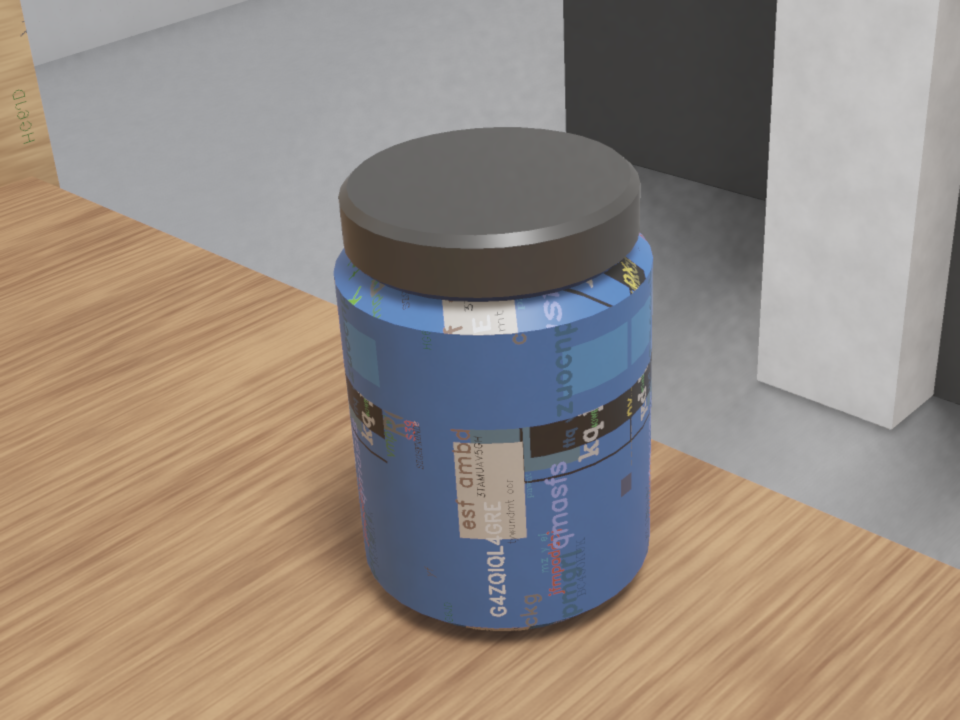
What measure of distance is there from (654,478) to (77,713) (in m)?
0.161

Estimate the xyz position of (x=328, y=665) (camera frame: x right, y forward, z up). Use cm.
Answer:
(-3.5, 32.1, -7.1)

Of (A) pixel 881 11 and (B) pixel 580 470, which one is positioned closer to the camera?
(B) pixel 580 470

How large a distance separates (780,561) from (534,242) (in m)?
0.120

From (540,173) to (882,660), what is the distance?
0.134 metres

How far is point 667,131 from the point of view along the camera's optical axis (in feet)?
8.038

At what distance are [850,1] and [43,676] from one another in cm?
139.4

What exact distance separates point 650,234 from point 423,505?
1998 millimetres

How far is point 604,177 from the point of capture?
0.985 feet

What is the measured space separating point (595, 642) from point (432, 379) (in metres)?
0.079

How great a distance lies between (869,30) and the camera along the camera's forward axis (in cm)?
153.0

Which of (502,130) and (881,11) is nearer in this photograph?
(502,130)

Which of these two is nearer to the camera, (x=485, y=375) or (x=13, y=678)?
(x=485, y=375)

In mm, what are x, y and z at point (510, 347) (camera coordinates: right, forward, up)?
(6, 284, 3)

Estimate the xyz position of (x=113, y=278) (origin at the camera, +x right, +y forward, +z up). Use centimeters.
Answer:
(-13.5, 51.1, 3.0)

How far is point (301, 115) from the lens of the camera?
2873mm

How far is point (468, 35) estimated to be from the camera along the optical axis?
3.314 meters

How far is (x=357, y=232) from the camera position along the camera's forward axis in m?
0.291

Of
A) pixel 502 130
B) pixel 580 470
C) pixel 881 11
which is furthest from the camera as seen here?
pixel 881 11

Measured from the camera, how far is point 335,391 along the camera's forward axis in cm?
43.1

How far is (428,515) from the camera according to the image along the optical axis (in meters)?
0.310

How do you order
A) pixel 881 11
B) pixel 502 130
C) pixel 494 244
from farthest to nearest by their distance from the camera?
pixel 881 11
pixel 502 130
pixel 494 244

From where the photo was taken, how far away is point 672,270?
2.151m
